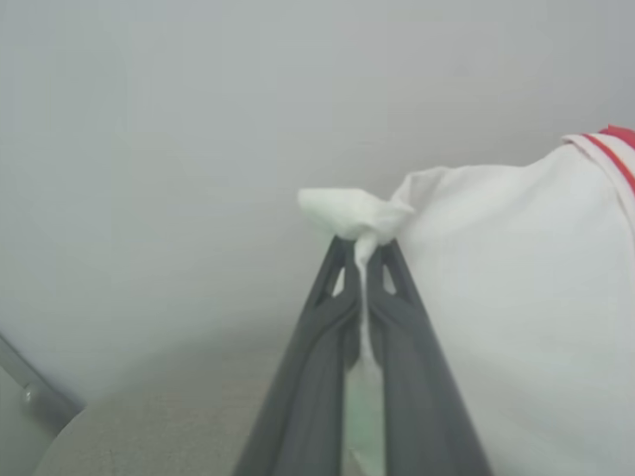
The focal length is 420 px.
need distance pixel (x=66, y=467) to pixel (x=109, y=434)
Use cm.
~4.3 cm
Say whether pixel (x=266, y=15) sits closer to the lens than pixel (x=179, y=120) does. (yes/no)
yes
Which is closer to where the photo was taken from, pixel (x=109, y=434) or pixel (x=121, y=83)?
pixel (x=121, y=83)
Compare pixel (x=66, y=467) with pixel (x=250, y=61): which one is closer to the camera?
pixel (x=250, y=61)
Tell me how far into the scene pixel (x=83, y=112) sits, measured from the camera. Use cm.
~40.3 cm
